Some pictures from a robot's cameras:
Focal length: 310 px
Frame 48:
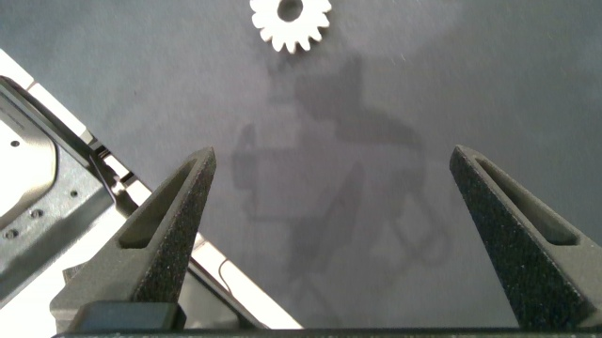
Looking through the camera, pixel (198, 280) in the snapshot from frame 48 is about 0.298 metres away.
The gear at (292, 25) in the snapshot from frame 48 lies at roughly 0.165 metres from the camera.
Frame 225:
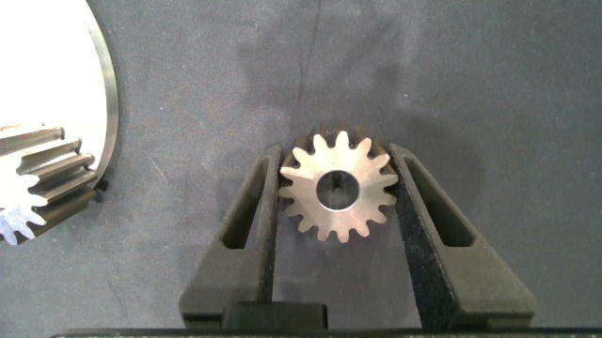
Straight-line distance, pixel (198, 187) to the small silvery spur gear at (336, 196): 0.063 metres.
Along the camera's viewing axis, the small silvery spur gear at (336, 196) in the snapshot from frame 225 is 0.127 metres out.
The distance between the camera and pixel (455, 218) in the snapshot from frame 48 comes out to 0.218 metres.
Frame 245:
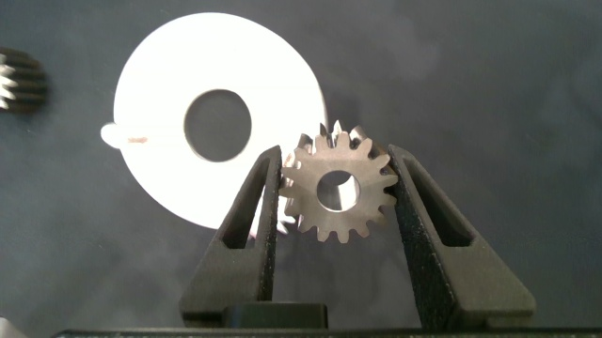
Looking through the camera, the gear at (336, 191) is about 0.116 metres away.
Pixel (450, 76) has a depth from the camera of 0.190 metres.
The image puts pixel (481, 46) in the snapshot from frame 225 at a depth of 0.113 metres.
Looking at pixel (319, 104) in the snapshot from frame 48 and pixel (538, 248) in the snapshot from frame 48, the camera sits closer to pixel (538, 248) in the snapshot from frame 48.
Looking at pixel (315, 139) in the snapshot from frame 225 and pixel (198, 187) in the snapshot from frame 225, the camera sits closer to pixel (315, 139) in the snapshot from frame 225.
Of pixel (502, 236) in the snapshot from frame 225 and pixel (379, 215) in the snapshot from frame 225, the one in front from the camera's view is pixel (379, 215) in the snapshot from frame 225.
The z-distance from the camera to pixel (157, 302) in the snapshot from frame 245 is 0.234 metres.
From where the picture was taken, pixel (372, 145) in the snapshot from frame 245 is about 0.107 metres away.
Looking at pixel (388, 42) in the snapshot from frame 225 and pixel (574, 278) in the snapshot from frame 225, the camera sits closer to pixel (388, 42) in the snapshot from frame 225.
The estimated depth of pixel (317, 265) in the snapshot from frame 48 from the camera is 0.240 metres.
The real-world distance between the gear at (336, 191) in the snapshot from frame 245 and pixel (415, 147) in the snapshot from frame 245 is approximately 0.105 metres.
